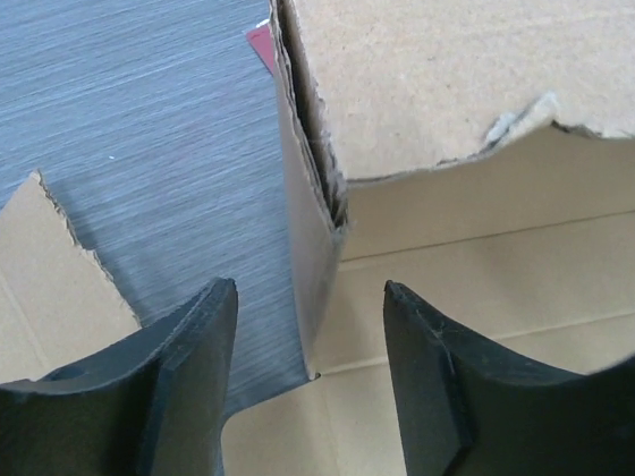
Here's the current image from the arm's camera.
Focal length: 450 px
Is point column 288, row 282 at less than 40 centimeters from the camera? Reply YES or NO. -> YES
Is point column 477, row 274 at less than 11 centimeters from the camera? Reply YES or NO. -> NO
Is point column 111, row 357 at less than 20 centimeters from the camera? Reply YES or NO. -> YES
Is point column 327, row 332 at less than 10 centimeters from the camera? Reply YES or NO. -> NO
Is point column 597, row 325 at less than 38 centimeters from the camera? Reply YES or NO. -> YES
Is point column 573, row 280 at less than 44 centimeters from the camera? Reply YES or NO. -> YES
